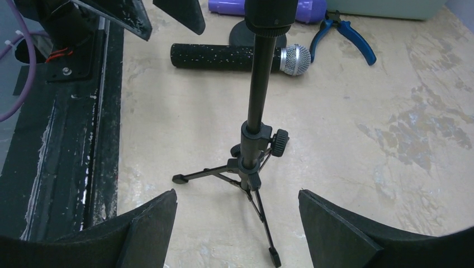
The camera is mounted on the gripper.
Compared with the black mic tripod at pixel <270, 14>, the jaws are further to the left in the image.
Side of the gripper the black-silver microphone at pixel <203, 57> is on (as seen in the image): left
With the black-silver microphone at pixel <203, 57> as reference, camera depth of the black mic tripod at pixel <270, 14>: closer.
